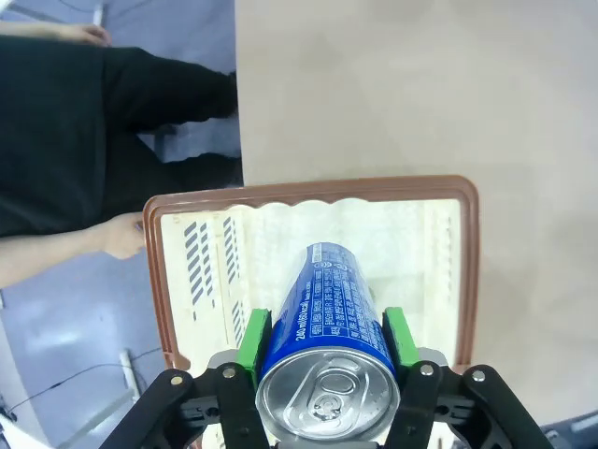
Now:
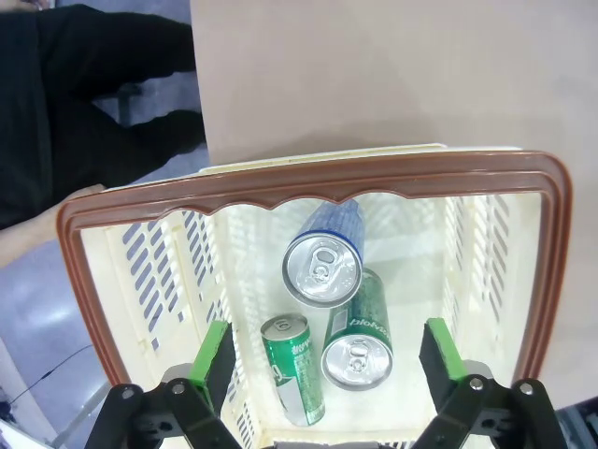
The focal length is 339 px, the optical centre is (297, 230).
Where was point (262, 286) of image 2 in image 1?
[277, 295]
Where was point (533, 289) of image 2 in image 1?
[459, 266]
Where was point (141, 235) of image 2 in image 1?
[195, 233]
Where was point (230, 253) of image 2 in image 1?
[254, 266]
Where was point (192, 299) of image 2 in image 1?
[224, 292]
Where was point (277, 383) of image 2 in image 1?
hidden
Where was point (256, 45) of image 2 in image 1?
[286, 104]
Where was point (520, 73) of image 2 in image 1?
[491, 128]
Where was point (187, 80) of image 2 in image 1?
[219, 126]
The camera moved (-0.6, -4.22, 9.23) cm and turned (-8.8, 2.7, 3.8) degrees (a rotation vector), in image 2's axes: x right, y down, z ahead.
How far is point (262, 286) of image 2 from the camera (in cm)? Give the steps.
Same point in image 1: (277, 295)
Lens distortion: small
With the camera's turn undone = (277, 295) rotated by (8.8, -2.7, -3.8) degrees = (264, 244)
Disparity in y = 244 - 286 = -42 px
Pixels from centre = 244 - 230 = 14 px
Depth = (focal length × move down - pixels from centre × move ahead) / disparity = (339 × (-4.22) - 14 × 9.23) / (-42) = (-1430.58 - 129.22) / (-42) = -1559.8 / (-42) = 37.1 cm
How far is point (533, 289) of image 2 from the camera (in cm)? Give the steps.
Same point in image 1: (459, 266)
Lens distortion: too large to triangulate
Estimated depth ≈ 12.5 cm
